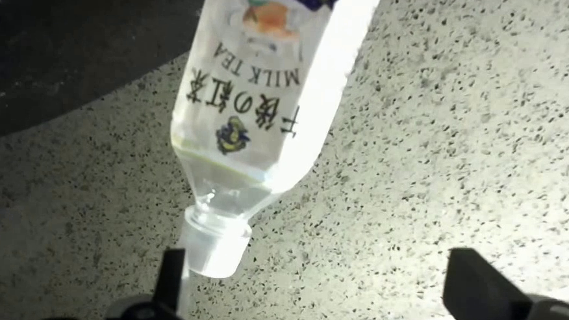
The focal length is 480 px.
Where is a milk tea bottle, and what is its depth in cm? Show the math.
Location: (260, 82)
Edge pixels: (179, 86), (324, 143)
Size in pixels = √((324 - 179)² + (143 - 86)²) = 156 px
Actual size ≈ 6.0 cm
Depth = focal length · actual size / size in pixels = 480 · 6.0 / 156 = 18.5 cm
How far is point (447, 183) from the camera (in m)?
0.332
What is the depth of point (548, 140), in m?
0.309
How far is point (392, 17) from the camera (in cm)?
31.4
